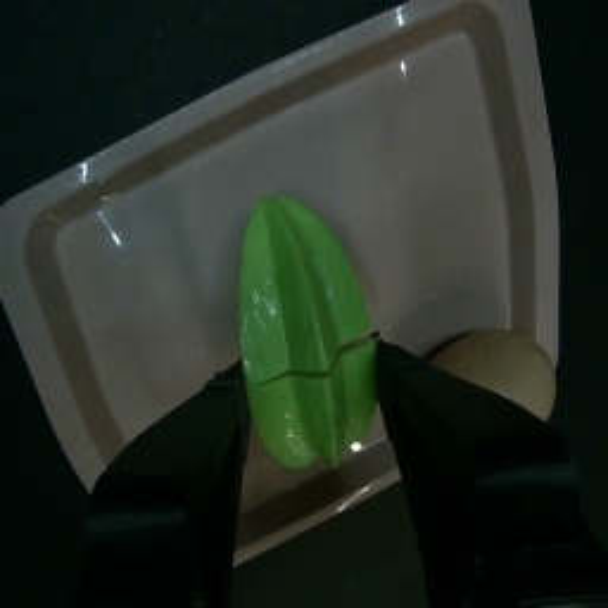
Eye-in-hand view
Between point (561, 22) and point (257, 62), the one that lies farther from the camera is point (561, 22).
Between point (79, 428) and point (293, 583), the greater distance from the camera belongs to point (293, 583).
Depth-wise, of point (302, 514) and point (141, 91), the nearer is point (141, 91).
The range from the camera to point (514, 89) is 0.151 meters.
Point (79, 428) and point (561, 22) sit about 0.241 meters from each other.
